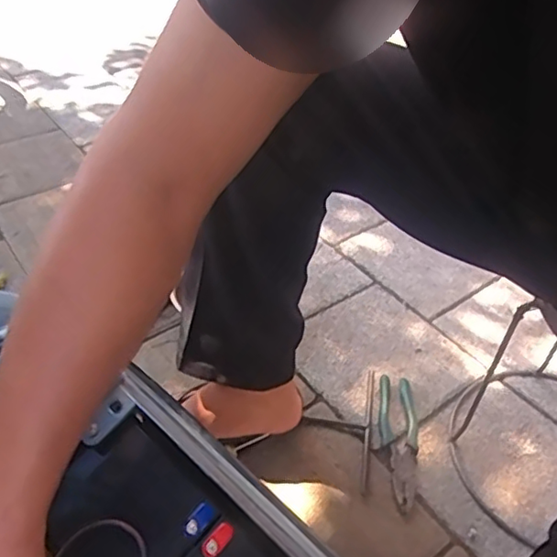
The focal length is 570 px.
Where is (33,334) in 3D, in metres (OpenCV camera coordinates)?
(-0.148, 0.034, 0.350)

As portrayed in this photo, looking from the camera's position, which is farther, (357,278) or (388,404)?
(357,278)

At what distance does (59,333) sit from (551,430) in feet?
2.371

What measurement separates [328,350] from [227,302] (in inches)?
11.58

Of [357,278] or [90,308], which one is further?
[357,278]

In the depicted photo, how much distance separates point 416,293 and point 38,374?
77.9cm

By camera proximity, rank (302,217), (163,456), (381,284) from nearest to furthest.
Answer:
(163,456) → (302,217) → (381,284)

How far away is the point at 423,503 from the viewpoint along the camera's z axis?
72.5 cm

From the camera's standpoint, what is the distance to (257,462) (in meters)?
0.763

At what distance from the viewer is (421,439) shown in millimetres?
795

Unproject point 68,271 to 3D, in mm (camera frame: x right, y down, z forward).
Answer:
(-127, -4, 347)

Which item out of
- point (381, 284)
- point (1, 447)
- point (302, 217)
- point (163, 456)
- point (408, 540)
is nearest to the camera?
point (1, 447)

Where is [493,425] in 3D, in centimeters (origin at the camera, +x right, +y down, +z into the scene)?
(30.6, 20.9, 81.8)

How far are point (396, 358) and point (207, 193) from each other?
0.605 m

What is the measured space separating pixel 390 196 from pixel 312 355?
396 millimetres

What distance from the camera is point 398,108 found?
516mm

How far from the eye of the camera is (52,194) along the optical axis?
1.186 m

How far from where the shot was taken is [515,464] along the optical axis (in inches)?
30.45

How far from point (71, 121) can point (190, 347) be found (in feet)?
3.167

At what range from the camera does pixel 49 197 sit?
1.180 meters

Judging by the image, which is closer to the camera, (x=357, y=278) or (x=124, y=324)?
(x=124, y=324)

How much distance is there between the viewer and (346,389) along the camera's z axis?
852 mm

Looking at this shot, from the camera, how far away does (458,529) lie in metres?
0.706
